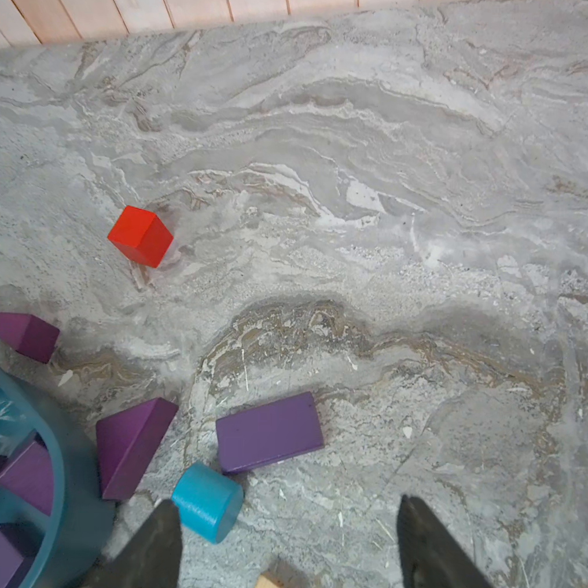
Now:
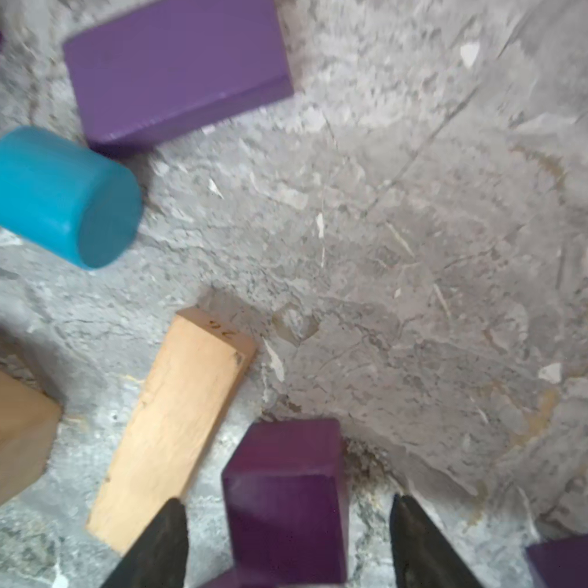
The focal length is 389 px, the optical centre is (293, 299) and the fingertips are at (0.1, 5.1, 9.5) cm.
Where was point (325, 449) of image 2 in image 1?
out of view
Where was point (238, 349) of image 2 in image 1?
out of view
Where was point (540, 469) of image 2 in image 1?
out of view
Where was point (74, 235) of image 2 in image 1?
[216, 526]
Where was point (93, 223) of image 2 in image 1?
[224, 518]
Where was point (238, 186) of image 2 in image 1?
[295, 494]
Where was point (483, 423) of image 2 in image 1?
out of view
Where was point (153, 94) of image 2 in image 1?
[259, 448]
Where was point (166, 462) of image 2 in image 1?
out of view
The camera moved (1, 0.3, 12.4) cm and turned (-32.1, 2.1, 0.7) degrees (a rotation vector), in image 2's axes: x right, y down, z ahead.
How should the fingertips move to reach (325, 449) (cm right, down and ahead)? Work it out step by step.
Same point in image 1: out of view, so can't triangulate
Depth ≈ 10.4 cm
Right of the camera ≈ 0.9 cm
Down from the camera ≈ 3.8 cm
From the fingertips = (right, down, depth) - fingertips = (0.9, 3.8, 10.4) - (0.1, 5.1, 9.5) = (0.8, -1.3, 0.9) cm
If I closed now, would that point be between the fingertips? maybe
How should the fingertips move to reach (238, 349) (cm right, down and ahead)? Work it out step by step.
Same point in image 1: out of view, so can't triangulate
Depth ≈ 11.1 cm
Right of the camera = (x - centre x) · depth / focal length = (238 - 293) · 11.1 / 389 = -1.6 cm
Down from the camera = (y - centre y) · depth / focal length = (349 - 299) · 11.1 / 389 = 1.4 cm
From the fingertips = (right, down, depth) - fingertips = (-1.6, 1.4, 11.1) - (0.1, 5.1, 9.5) = (-1.7, -3.7, 1.6) cm
If I closed now, would that point be between the fingertips? no
